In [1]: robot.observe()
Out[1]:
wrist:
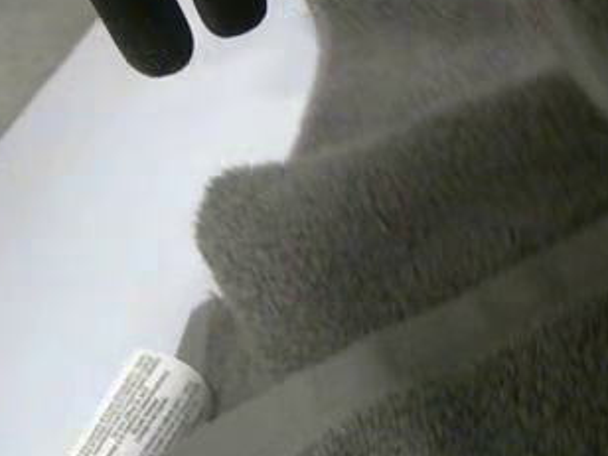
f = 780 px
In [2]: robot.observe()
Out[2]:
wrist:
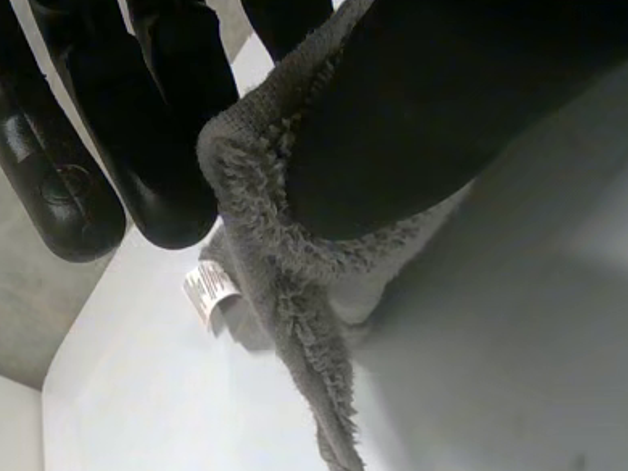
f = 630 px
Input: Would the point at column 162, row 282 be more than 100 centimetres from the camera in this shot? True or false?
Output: False.
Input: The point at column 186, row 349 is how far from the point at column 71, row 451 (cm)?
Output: That's roughly 18.2 centimetres.
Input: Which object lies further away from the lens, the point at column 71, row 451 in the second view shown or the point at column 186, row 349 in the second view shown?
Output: The point at column 71, row 451 in the second view shown is the more distant one.
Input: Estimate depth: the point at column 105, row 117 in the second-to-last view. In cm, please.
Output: I'd estimate 53.6 centimetres.
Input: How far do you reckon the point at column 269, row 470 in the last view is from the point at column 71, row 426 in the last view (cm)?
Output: They're about 33.4 centimetres apart.
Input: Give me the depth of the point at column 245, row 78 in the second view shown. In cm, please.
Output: The point at column 245, row 78 in the second view shown sits about 66.7 centimetres away.
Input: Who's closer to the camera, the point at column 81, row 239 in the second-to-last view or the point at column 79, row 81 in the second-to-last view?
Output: I'd say the point at column 81, row 239 in the second-to-last view.
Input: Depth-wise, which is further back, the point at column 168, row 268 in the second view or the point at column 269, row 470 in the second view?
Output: The point at column 168, row 268 in the second view is further away.
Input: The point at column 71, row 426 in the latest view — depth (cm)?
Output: About 56.1 centimetres from the camera.
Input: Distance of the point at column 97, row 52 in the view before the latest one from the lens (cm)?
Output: Somewhere near 61.2 centimetres.
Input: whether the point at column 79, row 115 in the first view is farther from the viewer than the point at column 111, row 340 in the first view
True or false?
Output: True.
